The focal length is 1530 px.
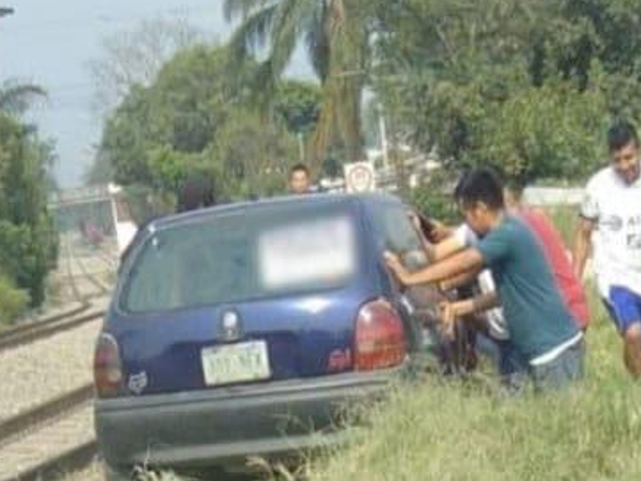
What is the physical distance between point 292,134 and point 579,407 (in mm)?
68103

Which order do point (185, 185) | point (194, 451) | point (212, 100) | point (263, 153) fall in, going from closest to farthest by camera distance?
point (194, 451)
point (185, 185)
point (263, 153)
point (212, 100)

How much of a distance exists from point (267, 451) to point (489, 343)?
1693 mm

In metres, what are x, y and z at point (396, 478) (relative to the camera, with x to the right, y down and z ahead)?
(0.28, 0.87, 5.62)

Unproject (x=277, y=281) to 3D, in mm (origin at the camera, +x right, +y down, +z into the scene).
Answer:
(-213, 204, 7678)

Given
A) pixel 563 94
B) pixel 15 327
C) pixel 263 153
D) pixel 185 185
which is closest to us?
pixel 185 185

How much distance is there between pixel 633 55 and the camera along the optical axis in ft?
83.7

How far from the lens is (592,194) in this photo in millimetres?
8788

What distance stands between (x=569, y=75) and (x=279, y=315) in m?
18.7

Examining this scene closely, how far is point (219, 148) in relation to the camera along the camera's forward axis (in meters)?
66.0

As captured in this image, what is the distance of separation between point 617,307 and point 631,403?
257 centimetres

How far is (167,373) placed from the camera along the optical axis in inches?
300

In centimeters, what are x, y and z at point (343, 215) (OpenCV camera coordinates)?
(12, -13, 790)

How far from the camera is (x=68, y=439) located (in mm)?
12784

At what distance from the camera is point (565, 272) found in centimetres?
815

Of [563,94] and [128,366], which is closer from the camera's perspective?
[128,366]

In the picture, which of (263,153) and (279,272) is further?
(263,153)

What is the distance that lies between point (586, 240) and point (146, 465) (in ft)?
9.87

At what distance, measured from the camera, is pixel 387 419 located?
6411mm

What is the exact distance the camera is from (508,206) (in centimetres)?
766

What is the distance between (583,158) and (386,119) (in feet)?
21.1

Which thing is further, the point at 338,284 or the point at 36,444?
the point at 36,444

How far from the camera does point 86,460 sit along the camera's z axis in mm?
11224
